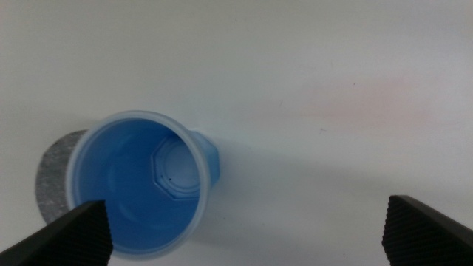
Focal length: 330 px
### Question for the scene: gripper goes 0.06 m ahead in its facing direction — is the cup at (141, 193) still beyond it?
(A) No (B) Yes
(B)

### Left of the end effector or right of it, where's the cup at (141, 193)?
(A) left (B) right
(A)

